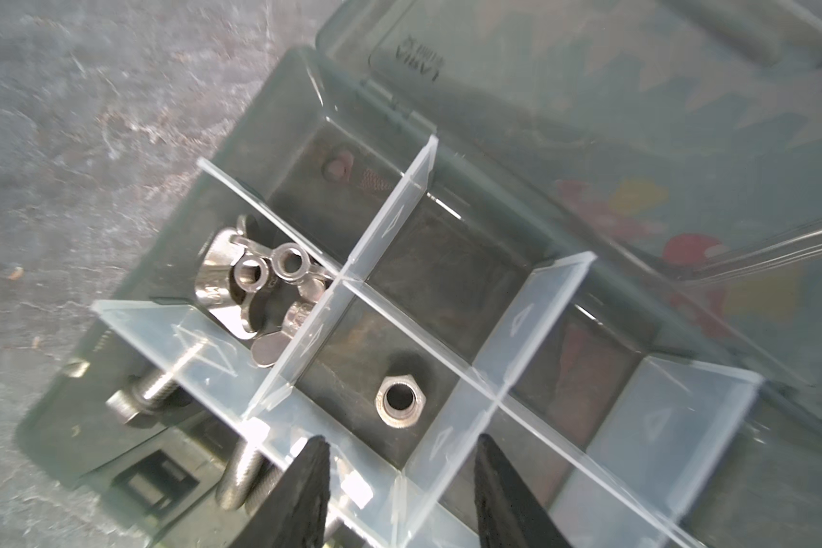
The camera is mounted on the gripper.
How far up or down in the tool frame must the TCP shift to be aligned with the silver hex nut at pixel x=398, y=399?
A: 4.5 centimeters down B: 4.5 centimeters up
A: 4.5 centimeters down
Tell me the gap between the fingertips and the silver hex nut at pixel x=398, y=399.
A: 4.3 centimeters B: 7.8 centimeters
B: 7.8 centimeters
